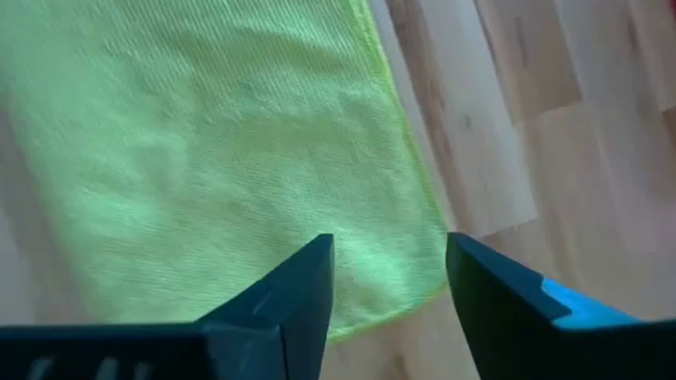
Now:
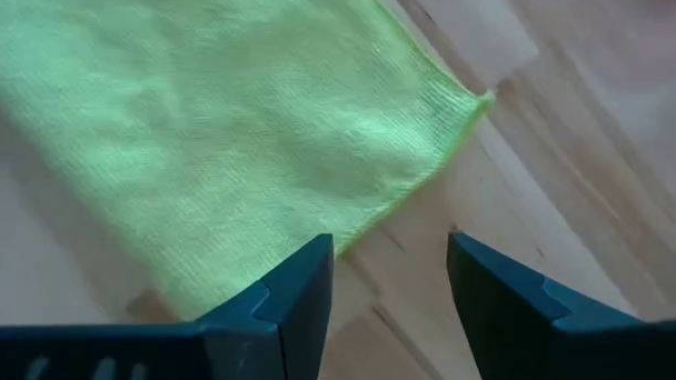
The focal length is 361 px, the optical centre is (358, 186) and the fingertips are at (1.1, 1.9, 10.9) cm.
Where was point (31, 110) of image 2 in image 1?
[44, 139]
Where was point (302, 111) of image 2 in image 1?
[299, 213]
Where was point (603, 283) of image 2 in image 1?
out of view
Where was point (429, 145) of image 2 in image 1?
[406, 286]
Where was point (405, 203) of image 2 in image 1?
[364, 334]
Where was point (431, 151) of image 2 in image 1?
[405, 293]
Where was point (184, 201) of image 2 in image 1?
[157, 267]
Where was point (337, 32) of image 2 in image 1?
[358, 146]
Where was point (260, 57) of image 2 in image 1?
[277, 145]
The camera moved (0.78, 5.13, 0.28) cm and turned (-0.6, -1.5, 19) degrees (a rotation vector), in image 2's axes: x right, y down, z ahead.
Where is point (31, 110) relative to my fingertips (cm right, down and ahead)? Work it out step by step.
In image 1: (44, 139)
Lens distortion: small
Corrected for the turn = (44, 139) rotated by (0.6, 1.5, -19) degrees = (61, 237)
Shift in y = 237 − 110 = 127 px
Pixels from centre = 237 − 186 = 51 px
Depth = (focal length × move down − pixels from centre × move ahead) ÷ shift = (361 × 5.13 − 51 × 0.28) ÷ 127 = (1851.93 − 14.28) ÷ 127 = 1837.65 ÷ 127 = 14.5 cm
Right of the camera ≈ -13.3 cm
Down from the camera ≈ -3.1 cm
From the fingertips = (right, down, depth) − fingertips = (-13.3, -3.1, 14.5) − (1.1, 1.9, 10.9) = (-14.4, -5.0, 3.6) cm
Would the fingertips close on that exact spot? no
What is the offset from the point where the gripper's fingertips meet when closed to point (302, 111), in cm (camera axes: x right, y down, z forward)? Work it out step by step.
In image 1: (299, 213)
Lens distortion: small
Corrected for the turn = (299, 213) rotated by (0.6, 1.5, -19) degrees = (320, 225)
Shift in y = 225 − 111 = 114 px
Pixels from centre = 225 − 186 = 39 px
Depth = (focal length × move down − pixels from centre × move ahead) ÷ shift = (361 × 5.13 − 39 × 0.28) ÷ 114 = (1851.93 − 10.92) ÷ 114 = 1841.01 ÷ 114 = 16.1 cm
Right of the camera = (x − centre x) × depth ÷ focal length = (302 − 358) × 16.1 ÷ 361 = -2.5 cm
Down from the camera = (y − centre y) × depth ÷ focal length = (111 − 186) × 16.1 ÷ 361 = -3.3 cm
From the fingertips = (right, down, depth) − fingertips = (-2.5, -3.3, 16.1) − (1.1, 1.9, 10.9) = (-3.6, -5.2, 5.2) cm
Would the fingertips close on that exact spot? no
